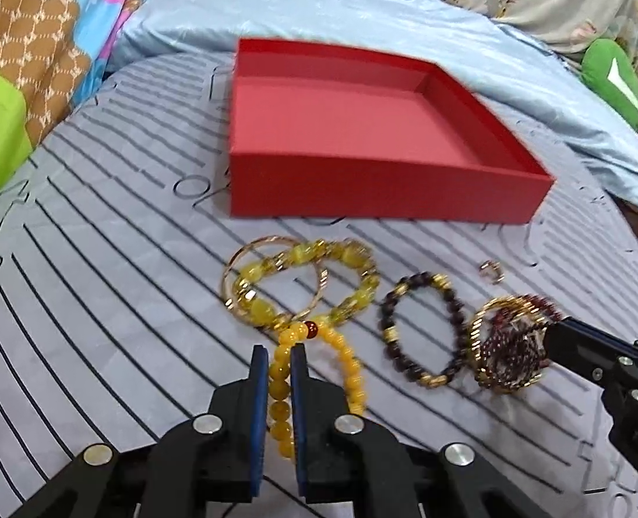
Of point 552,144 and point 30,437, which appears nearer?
point 30,437

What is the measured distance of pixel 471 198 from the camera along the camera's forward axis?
0.24 m

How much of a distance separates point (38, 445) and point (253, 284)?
0.14m

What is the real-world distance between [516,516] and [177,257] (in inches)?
7.76

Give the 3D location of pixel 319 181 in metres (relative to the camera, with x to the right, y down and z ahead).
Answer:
(0.000, -0.045, 0.206)

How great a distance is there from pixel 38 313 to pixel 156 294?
7.2 cm

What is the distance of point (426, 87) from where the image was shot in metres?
0.41

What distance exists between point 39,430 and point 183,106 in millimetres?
303

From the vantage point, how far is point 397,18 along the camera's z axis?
60.8 cm

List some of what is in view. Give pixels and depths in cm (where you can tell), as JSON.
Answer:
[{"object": "open red box", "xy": [388, 198], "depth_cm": 22.5}, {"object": "dark brown bead bracelet", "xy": [388, 325]}, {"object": "small gold ring", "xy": [489, 270]}, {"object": "dark garnet small-bead bracelet", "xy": [508, 355]}, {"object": "pale blue blanket", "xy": [395, 18], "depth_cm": 60.6}, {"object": "opaque yellow bead bracelet", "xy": [351, 366]}]

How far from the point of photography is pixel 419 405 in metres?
0.16

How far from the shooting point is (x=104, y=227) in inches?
7.79

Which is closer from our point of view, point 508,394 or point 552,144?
point 508,394

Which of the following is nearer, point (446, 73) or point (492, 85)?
point (446, 73)

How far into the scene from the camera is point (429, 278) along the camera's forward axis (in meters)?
0.21

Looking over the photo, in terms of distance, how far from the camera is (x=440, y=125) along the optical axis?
363mm

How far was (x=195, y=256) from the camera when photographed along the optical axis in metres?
0.20

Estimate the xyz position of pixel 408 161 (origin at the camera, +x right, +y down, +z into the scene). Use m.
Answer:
(0.053, -0.057, 0.202)
